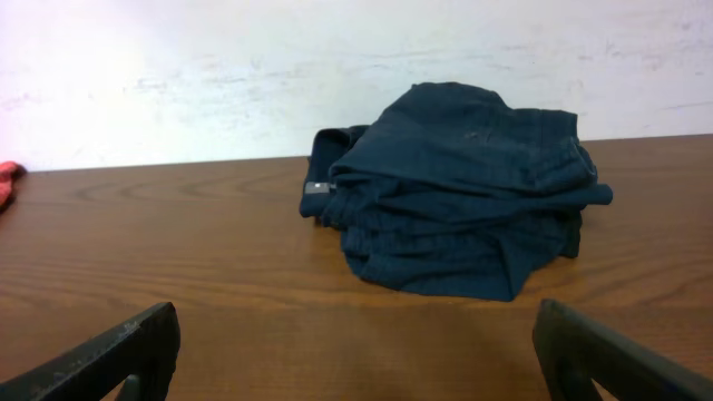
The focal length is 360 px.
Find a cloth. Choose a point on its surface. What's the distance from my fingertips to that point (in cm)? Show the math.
Where the fingertips would meet: at (352, 331), depth ≈ 9.5 cm
Cloth: at (453, 193), depth ≈ 34.8 cm
Ahead = object depth - fingertip depth = 34.8 - 9.5 = 25.3 cm
Right of the fingertips ≈ 9.7 cm
Down from the fingertips ≈ -4.0 cm
Distance = √(ahead² + right² + down²) = √(25.3² + 9.7² + (-4.0)²) = 27.4 cm
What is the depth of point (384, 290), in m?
0.337
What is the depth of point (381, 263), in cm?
33.9
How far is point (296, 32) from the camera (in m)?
0.537
